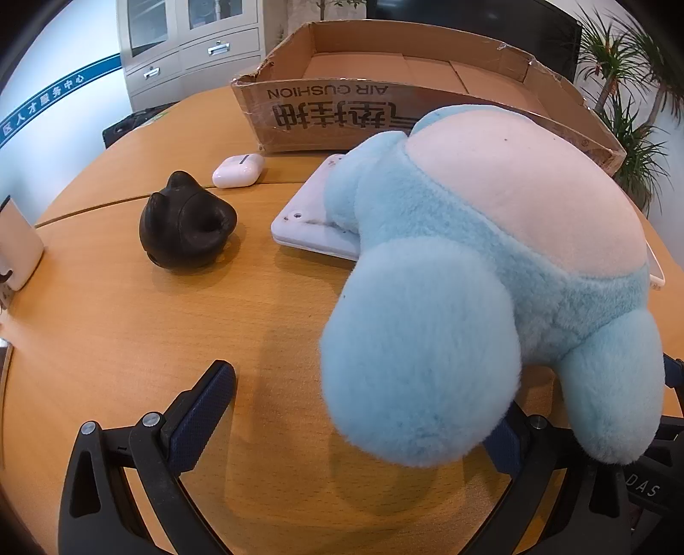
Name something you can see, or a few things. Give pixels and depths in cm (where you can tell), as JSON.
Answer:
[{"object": "white earbud case", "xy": [237, 170], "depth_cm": 20.5}, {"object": "shallow cardboard box", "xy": [342, 115], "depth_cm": 19.4}, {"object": "blue plush toy", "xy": [470, 255]}]

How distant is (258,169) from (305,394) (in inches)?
7.69

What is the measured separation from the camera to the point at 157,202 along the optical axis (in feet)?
0.390

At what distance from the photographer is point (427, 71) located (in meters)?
0.267

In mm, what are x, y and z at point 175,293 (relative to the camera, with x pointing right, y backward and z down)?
(-108, -145, 4)

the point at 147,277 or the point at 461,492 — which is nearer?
the point at 461,492

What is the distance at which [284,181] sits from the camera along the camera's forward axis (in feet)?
0.714

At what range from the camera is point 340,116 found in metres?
0.196

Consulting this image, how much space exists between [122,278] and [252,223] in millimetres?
117

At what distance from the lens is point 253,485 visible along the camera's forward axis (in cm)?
8.5

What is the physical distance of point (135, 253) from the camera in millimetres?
169

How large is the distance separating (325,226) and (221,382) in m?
0.095

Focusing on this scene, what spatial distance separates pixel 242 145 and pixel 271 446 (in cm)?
31.0

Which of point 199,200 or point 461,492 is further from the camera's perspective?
point 199,200

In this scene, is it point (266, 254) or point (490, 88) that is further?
point (490, 88)

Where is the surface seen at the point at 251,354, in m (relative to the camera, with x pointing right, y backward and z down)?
(-0.046, -0.123, 0.033)

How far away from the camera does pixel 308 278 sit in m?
0.151

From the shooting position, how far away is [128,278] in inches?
6.03
